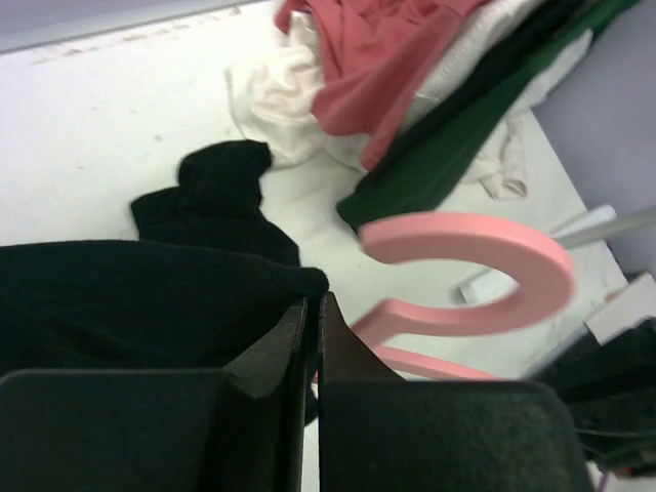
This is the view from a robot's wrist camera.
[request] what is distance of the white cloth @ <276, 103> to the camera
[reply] roughly 0.561 meters
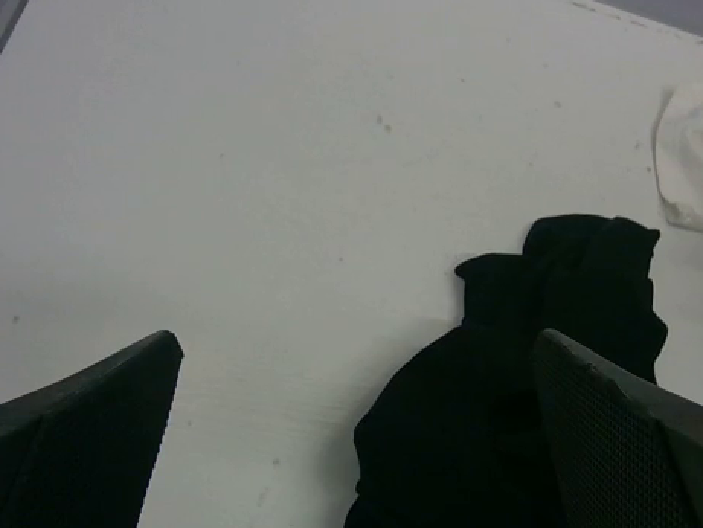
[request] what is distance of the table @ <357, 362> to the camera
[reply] roughly 0.431 meters
